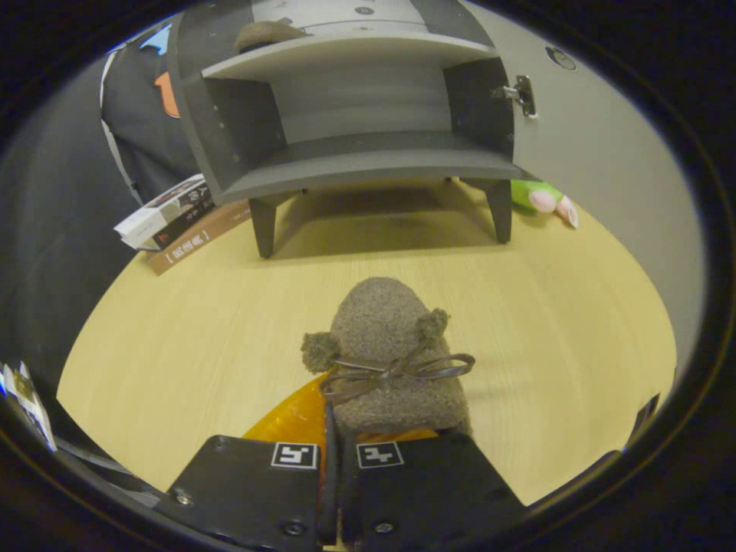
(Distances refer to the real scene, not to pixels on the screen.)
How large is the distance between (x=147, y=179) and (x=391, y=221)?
868 millimetres

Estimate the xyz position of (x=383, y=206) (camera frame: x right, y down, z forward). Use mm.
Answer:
(30, -138, 414)

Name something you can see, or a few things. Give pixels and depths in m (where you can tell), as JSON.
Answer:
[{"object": "brown shoe", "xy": [392, 345]}, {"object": "open cabinet", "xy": [343, 100], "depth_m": 0.362}]

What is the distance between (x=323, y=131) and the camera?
16.26 inches

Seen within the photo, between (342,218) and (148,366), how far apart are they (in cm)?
38.5

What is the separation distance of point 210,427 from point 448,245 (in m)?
0.363

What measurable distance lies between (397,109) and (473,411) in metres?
0.553

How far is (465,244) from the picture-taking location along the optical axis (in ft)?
1.038

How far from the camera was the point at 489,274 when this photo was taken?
0.888 feet

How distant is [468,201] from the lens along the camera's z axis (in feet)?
1.351

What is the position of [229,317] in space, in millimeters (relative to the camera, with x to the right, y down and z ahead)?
(-160, 56, 253)

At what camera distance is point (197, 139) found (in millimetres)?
173

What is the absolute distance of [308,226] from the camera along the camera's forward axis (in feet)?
1.270

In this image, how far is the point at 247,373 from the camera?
196mm

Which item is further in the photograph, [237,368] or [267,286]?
[267,286]

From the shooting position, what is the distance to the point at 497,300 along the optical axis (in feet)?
0.787

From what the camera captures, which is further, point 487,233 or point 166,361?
point 487,233

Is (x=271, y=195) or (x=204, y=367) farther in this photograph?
(x=271, y=195)
